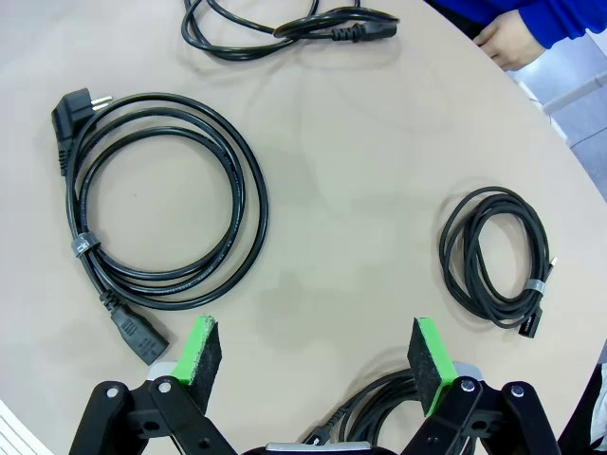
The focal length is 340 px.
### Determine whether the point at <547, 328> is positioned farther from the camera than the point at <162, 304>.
yes

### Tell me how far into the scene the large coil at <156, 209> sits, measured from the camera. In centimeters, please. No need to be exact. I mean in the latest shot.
24 cm

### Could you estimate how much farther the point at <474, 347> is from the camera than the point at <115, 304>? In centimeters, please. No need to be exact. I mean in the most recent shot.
6 cm

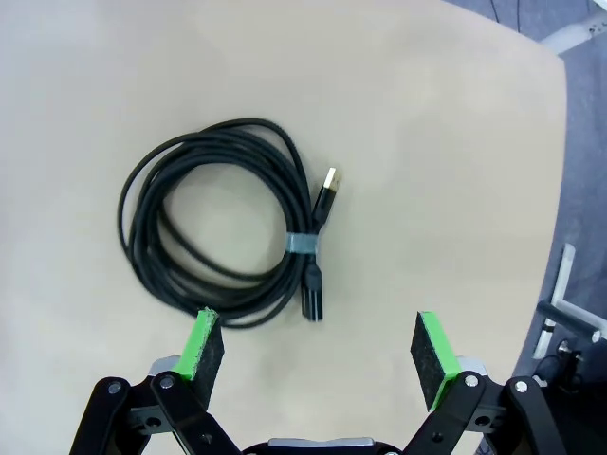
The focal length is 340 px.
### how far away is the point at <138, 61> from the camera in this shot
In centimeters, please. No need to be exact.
21 cm

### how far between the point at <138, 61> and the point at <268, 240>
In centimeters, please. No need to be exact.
16 cm

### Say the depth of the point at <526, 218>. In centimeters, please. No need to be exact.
22 cm

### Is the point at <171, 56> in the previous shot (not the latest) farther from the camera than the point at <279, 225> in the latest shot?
yes

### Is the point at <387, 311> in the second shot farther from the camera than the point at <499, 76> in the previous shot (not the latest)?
no

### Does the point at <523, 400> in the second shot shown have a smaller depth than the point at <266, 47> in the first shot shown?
yes

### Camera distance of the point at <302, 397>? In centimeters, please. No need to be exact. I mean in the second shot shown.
23 cm

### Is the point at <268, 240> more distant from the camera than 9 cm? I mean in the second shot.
yes

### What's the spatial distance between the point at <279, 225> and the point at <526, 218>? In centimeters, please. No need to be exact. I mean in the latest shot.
19 cm

